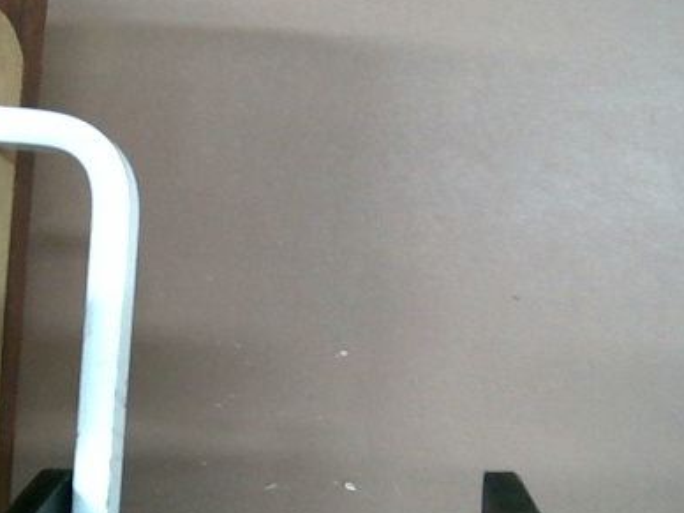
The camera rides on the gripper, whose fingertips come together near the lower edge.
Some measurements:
Am I to the right of the white U-shaped bar handle, meaning I should slide left? True or false? -> true
What distance is the white U-shaped bar handle from the camera at? -> The depth of the white U-shaped bar handle is 14.0 cm.
